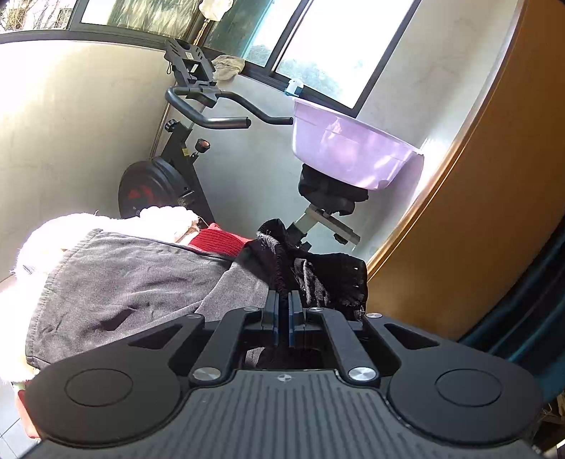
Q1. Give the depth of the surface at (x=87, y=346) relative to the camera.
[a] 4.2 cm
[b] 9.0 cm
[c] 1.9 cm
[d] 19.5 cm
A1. d

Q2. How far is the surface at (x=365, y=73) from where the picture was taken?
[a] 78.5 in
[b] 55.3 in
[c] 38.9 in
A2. c

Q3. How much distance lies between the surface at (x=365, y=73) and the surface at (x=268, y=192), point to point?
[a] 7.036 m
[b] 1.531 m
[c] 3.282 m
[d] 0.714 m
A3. d

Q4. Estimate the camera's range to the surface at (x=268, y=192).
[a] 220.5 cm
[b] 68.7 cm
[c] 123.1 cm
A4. c

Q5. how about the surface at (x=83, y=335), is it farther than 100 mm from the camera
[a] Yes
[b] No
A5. a

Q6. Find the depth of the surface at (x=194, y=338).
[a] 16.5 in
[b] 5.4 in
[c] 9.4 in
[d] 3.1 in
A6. d

